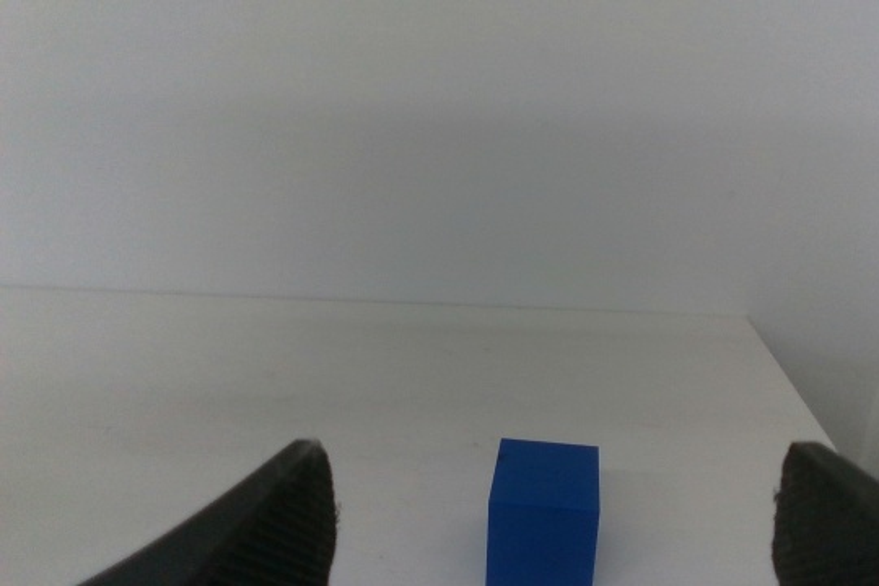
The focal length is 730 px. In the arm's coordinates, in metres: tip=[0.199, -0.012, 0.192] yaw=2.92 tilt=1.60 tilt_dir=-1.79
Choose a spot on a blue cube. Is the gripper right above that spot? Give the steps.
Blue cube: pixel (546, 508)
Going straight down, the gripper lands: below the image
Gap right in the image ≈ 0.008 m
Gap up in the image ≈ 0.176 m
Image right, in the arm's axes = (cos(yaw), sin(yaw)) = (cos(2.92), sin(2.92)) = (-0.976, 0.220)
Image up, in the arm's axes = (-sin(yaw), cos(yaw)) = (-0.220, -0.976)
Move = gap right × image right + gap up × image up = 0.008 × (-0.976, 0.220) + 0.176 × (-0.220, -0.976) = (-0.047, -0.170) m
New position = tip + move = (0.199, -0.012) + (-0.047, -0.170) = (0.152, -0.182) m
Distance to move = √((-0.047)² + (-0.170)²) = 0.176 m
Lined up (within 0.02 m)? 0.176 ≥ 0.02, so no
